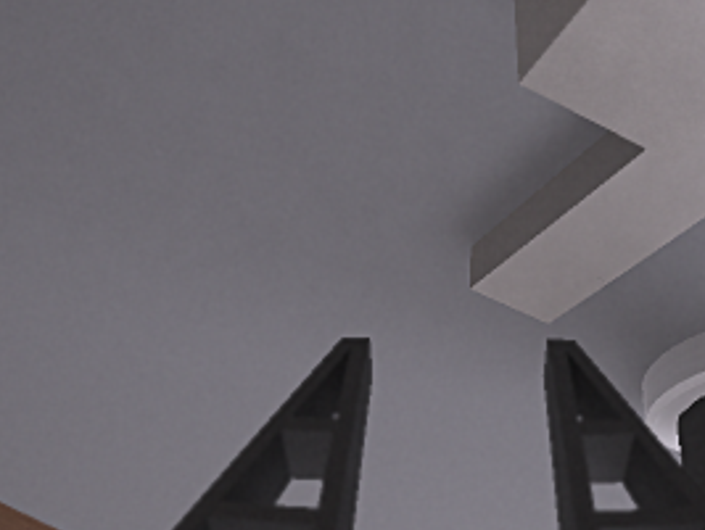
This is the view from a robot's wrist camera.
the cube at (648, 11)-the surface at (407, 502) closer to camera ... the cube at (648, 11)
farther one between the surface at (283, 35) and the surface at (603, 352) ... the surface at (603, 352)
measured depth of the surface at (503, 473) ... 0.39 m
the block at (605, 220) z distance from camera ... 0.20 m
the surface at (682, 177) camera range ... 0.19 m
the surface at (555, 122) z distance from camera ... 0.20 m
